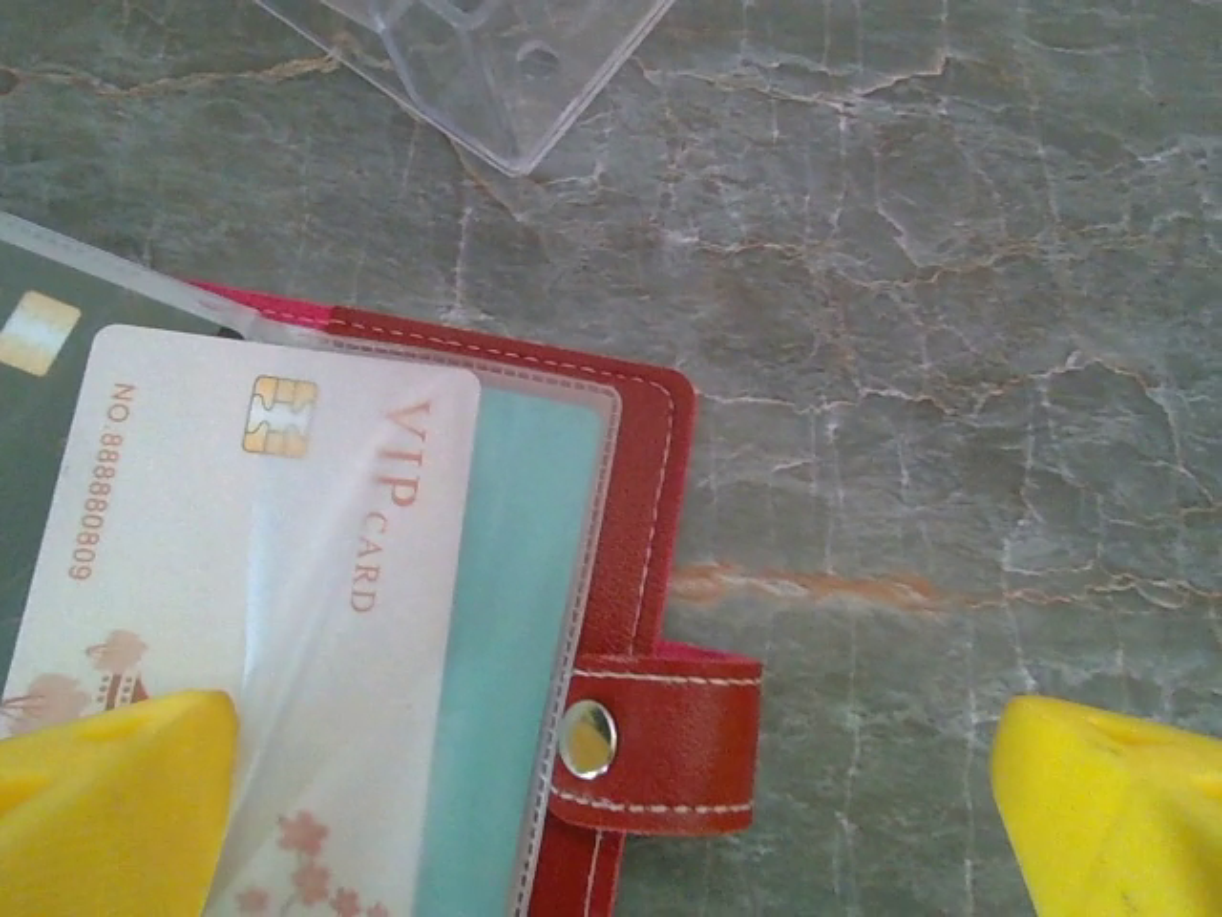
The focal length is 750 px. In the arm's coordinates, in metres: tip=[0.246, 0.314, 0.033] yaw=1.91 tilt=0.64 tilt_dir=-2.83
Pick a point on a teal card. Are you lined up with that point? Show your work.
Teal card: at (520, 633)
Going straight down, the gripper lands at: (621, 729)
Offset right in the picture ≈ -0.014 m
Offset up in the picture ≈ 0.011 m
Picture right, in the arm's axes = (cos(yaw), sin(yaw)) = (cos(1.91), sin(1.91)) = (-0.333, 0.943)
Picture up, in the arm's axes = (-sin(yaw), cos(yaw)) = (-0.943, -0.333)
Move = offset right · picture right + offset up · picture up = -0.014 · (-0.333, 0.943) + 0.011 · (-0.943, -0.333) = (-0.006, -0.017) m
Goal = tip + move = (0.246, 0.314) + (-0.006, -0.017) = (0.240, 0.297) m
Length of the move = √((-0.006)² + (-0.017)²) = 0.018 m
Lined up (within 0.02 m)? 0.018 < 0.02, so yes
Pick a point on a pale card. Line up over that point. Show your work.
Pale card: at (231, 575)
Going straight down, the gripper lands at: (621, 729)
Offset right in the picture ≈ -0.053 m
Offset up in the picture ≈ 0.019 m
Picture right, in the arm's axes = (cos(yaw), sin(yaw)) = (cos(1.91), sin(1.91)) = (-0.333, 0.943)
Picture up, in the arm's axes = (-sin(yaw), cos(yaw)) = (-0.943, -0.333)
Move = offset right · picture right + offset up · picture up = -0.053 · (-0.333, 0.943) + 0.019 · (-0.943, -0.333) = (0.000, -0.056) m
Goal = tip + move = (0.246, 0.314) + (0.000, -0.056) = (0.246, 0.258) m
Length of the move = √(0.000² + (-0.056)²) = 0.056 m
Lined up already (within 0.02 m)? 0.056 ≥ 0.02, so no
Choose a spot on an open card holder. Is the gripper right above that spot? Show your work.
Open card holder: at (644, 501)
Going straight down, the gripper lands at: (621, 729)
Offset right in the picture ≈ 0.003 m
Offset up in the picture ≈ 0.031 m
Picture right, in the arm's axes = (cos(yaw), sin(yaw)) = (cos(1.91), sin(1.91)) = (-0.333, 0.943)
Picture up, in the arm's axes = (-sin(yaw), cos(yaw)) = (-0.943, -0.333)
Move = offset right · picture right + offset up · picture up = 0.003 · (-0.333, 0.943) + 0.031 · (-0.943, -0.333) = (-0.030, -0.007) m
Goal = tip + move = (0.246, 0.314) + (-0.030, -0.007) = (0.216, 0.307) m
Length of the move = √((-0.030)² + (-0.007)²) = 0.031 m
Lined up (within 0.02 m)? 0.031 ≥ 0.02, so no
